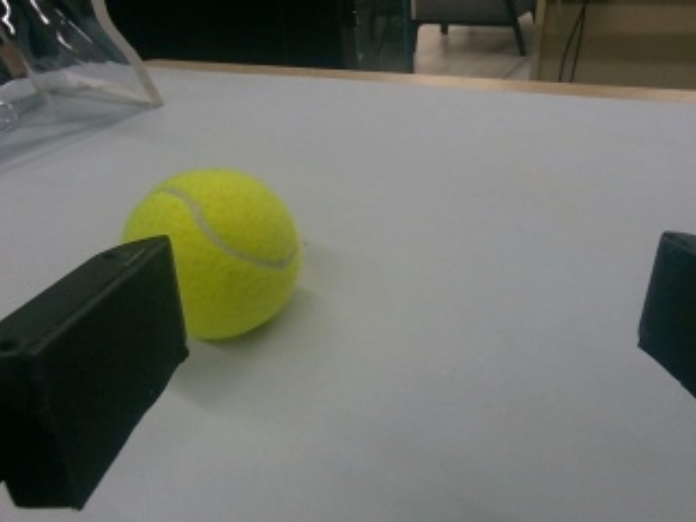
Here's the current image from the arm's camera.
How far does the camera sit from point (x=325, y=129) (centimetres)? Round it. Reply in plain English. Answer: The distance between the camera and point (x=325, y=129) comes out to 38cm.
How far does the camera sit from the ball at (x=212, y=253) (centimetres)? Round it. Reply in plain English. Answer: The distance between the camera and the ball at (x=212, y=253) comes out to 16cm.
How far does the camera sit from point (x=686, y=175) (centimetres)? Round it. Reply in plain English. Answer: The distance between the camera and point (x=686, y=175) comes out to 26cm.
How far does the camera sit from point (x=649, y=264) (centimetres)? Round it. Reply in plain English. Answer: The distance between the camera and point (x=649, y=264) comes out to 20cm.
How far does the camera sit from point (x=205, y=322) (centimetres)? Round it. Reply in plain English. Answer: The distance between the camera and point (x=205, y=322) comes out to 17cm.
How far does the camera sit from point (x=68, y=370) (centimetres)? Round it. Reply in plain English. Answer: The distance between the camera and point (x=68, y=370) comes out to 6cm.
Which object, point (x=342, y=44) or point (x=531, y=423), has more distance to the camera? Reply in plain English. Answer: Of the pair point (x=342, y=44) and point (x=531, y=423), the one farther out is point (x=342, y=44).
